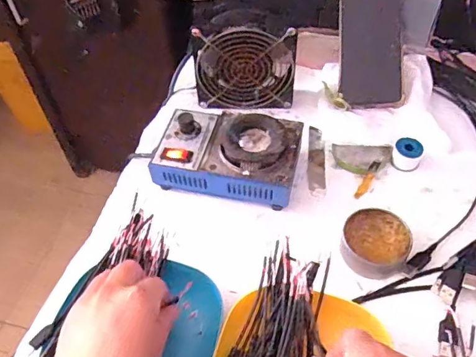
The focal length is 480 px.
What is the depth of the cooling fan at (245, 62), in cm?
57.1
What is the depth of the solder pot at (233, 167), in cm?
52.0
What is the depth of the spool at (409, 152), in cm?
53.3
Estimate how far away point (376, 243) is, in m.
0.452
